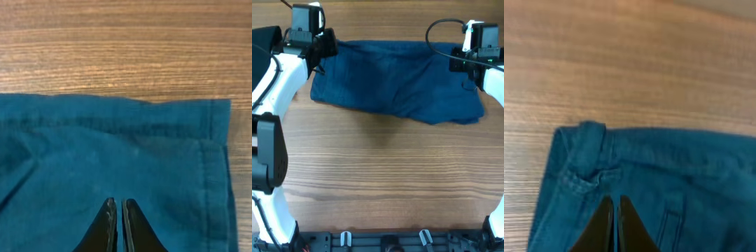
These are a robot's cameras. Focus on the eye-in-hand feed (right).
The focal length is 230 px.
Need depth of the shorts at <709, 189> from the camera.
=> 23.3 cm
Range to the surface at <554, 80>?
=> 21.3 cm
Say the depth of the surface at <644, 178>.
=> 21.6 cm
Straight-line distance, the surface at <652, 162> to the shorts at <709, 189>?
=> 6.8 cm
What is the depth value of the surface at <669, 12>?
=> 26.6 cm
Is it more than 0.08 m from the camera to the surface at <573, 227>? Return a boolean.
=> true
